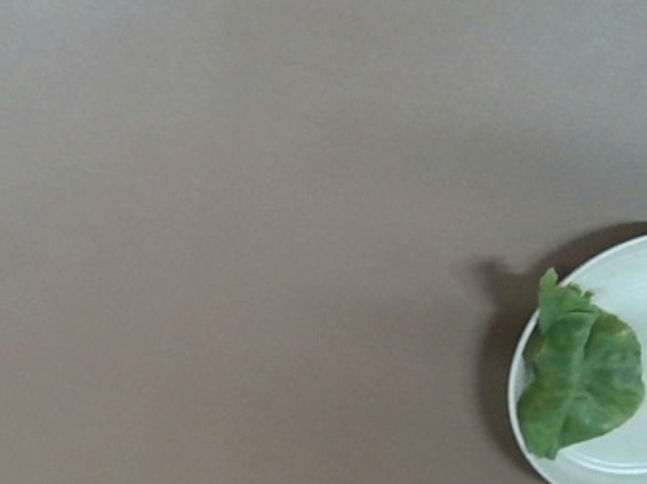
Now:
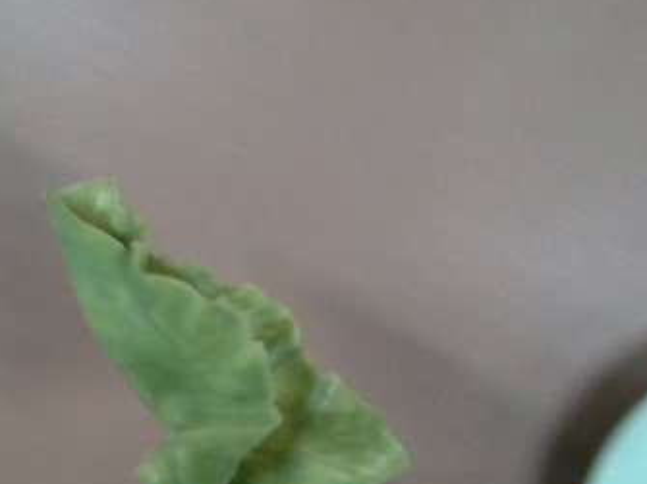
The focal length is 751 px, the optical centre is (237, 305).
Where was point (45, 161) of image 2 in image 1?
[262, 61]
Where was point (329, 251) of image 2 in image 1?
[504, 52]
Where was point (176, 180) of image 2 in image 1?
[368, 39]
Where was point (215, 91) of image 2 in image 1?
out of view
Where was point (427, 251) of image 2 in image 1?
[582, 24]
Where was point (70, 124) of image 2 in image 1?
[273, 24]
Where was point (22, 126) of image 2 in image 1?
[236, 40]
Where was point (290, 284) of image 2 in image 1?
[480, 89]
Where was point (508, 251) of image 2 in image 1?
out of view
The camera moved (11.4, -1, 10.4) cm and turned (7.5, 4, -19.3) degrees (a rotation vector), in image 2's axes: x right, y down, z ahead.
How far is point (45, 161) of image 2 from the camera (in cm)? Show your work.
Match in image 1: (262, 61)
Lens distortion: small
Corrected for the turn = (262, 61) rotated by (-7.5, -4, 19.3) degrees = (271, 177)
Disparity in x = 271 - 45 = 226 px
Pixels from centre = 271 - 237 = 34 px
Depth = (focal length · move right - pixels from centre · move ahead) / disparity = (751 · 11.4 - 34 · 10.4) / 226 = (8561.4 - 353.6) / 226 = 8207.8 / 226 = 36.3 cm
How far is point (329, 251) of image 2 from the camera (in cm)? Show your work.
Match in image 1: (504, 52)
Lens distortion: small
Corrected for the turn = (504, 52) rotated by (-7.5, -4, 19.3) degrees = (490, 248)
Disparity in x = 490 - 329 = 161 px
Pixels from centre = 490 - 237 = 253 px
Depth = (focal length · move right - pixels from centre · move ahead) / disparity = (751 · 11.4 - 253 · 10.4) / 161 = (8561.4 - 2631.2) / 161 = 5930.2 / 161 = 36.8 cm
